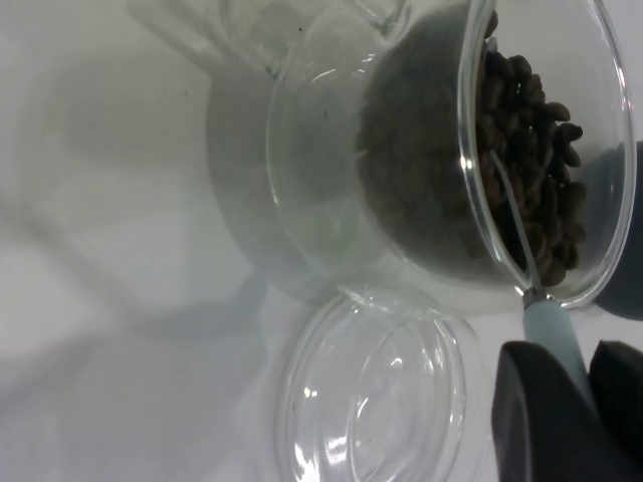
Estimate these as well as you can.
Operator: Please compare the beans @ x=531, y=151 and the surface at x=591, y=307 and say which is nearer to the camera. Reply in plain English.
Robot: Weighing the beans @ x=531, y=151 against the surface at x=591, y=307 for camera distance, the nearer is the beans @ x=531, y=151.
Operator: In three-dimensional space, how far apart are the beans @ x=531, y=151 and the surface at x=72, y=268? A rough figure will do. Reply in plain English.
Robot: As the crow flies, the beans @ x=531, y=151 to the surface at x=72, y=268 is 13 cm.
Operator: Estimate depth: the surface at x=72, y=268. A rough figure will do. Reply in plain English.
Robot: From where the picture was taken, the surface at x=72, y=268 is about 15 cm away.
